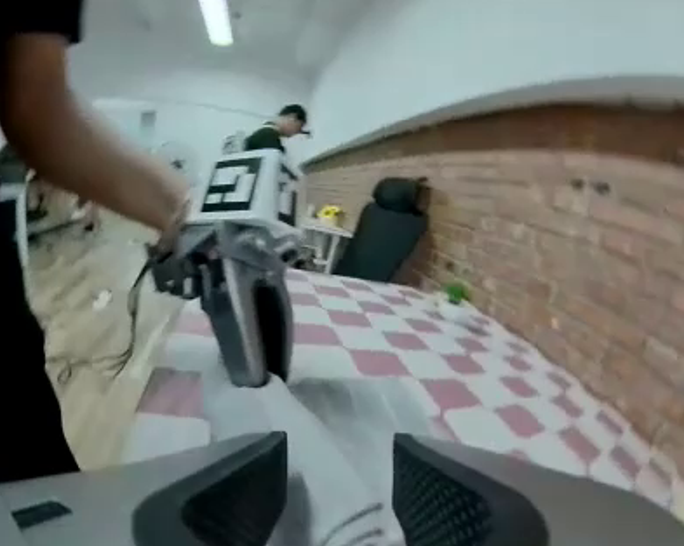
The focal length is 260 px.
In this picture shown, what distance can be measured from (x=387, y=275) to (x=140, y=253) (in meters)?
2.862

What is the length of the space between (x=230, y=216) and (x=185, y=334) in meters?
0.210

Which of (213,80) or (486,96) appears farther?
(213,80)

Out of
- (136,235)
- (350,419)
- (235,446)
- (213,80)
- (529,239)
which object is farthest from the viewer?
(213,80)

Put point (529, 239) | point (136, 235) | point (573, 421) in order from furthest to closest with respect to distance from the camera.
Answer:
point (136, 235)
point (529, 239)
point (573, 421)

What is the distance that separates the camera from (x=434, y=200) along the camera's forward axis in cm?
113.2

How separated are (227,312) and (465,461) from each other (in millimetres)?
173

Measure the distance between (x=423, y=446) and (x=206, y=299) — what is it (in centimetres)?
17.9

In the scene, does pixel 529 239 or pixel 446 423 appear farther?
pixel 529 239

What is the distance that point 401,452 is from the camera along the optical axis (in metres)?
0.082

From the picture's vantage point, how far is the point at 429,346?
45.4 cm

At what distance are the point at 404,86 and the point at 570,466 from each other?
5.230ft

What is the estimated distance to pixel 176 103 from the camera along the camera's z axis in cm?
357.0

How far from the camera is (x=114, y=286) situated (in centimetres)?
174.2

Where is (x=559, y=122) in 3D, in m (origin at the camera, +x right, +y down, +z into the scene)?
(0.625, -0.463, 0.596)

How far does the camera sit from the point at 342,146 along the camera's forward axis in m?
2.242

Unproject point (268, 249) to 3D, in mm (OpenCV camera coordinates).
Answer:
(-64, -21, 228)

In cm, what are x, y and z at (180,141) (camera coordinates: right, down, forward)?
(-260.9, -220.7, 376.7)

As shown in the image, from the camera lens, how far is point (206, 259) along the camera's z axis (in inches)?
7.59

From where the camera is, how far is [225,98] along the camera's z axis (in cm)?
375.4

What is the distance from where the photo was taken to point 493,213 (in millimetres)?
819

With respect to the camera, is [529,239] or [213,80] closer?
[529,239]

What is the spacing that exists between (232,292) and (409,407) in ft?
0.783
